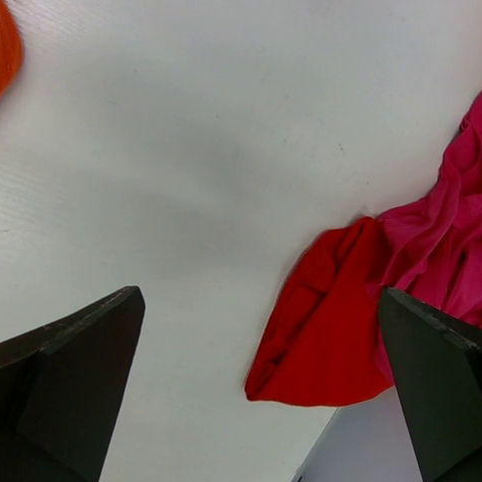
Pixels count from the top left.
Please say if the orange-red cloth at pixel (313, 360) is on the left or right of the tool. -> Hmm, right.
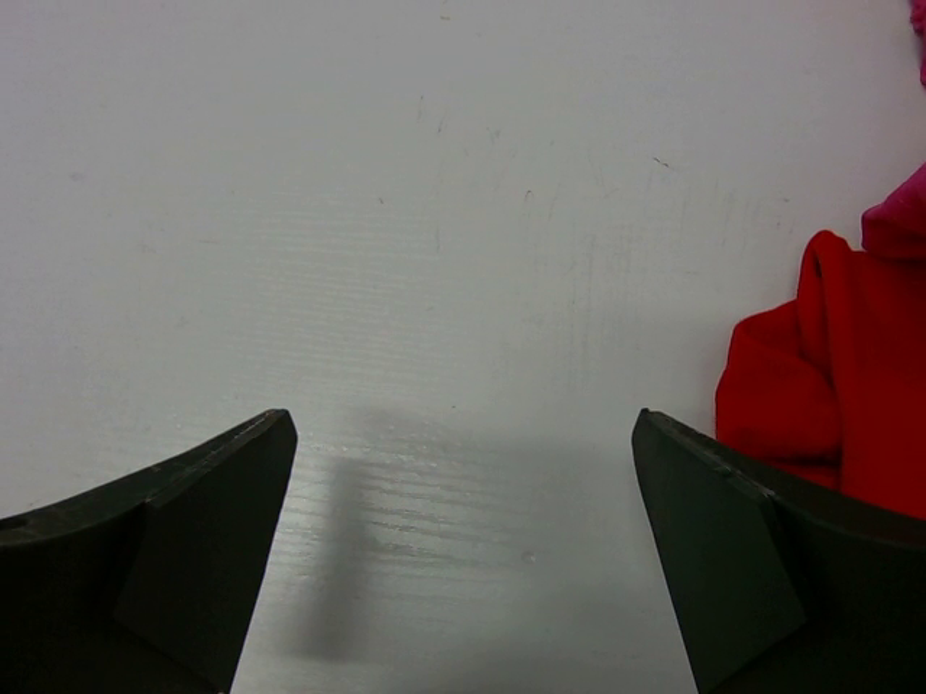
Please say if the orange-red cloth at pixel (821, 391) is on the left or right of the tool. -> Hmm, right.
